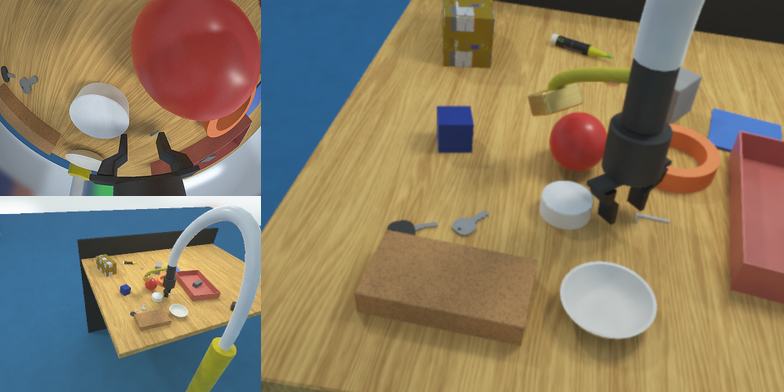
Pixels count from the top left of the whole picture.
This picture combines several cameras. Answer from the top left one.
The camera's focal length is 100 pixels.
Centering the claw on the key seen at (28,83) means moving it 138 millimeters to the left and 73 millimeters up.
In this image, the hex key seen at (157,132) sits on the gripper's right.
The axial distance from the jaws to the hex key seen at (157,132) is 11 millimeters.
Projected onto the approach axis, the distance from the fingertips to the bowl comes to 12 millimeters.
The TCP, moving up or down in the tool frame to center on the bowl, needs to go 107 millimeters down.
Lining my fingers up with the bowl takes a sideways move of 111 millimeters to the left.
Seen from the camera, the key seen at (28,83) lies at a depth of 78 millimeters.
